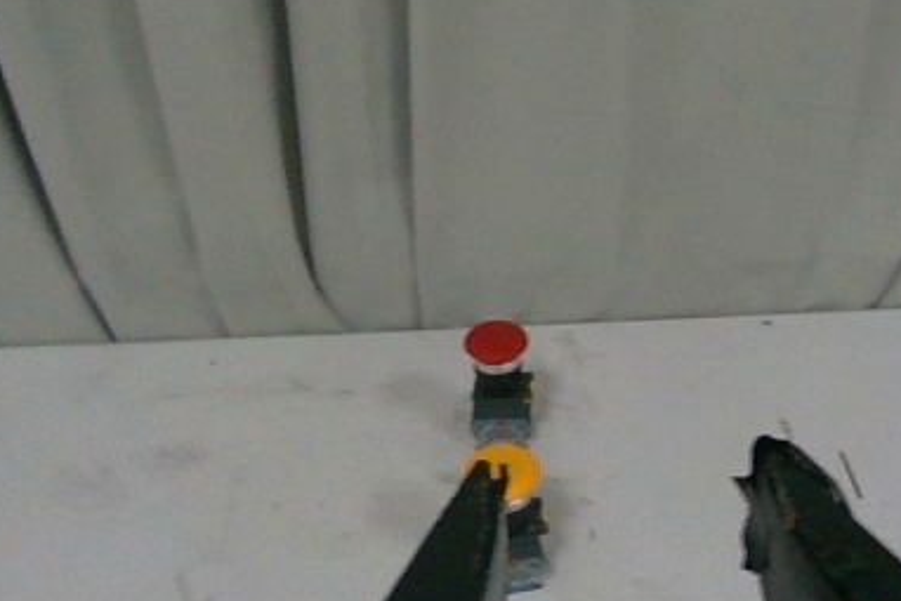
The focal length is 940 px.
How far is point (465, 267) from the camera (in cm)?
65.5
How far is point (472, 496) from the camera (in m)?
0.090
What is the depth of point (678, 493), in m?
0.547
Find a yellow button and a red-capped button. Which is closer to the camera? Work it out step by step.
Yellow button: at (524, 474), depth ≈ 45.7 cm
Red-capped button: at (498, 340), depth ≈ 55.4 cm
Compare the depths: 45.7 < 55.4
Answer: yellow button
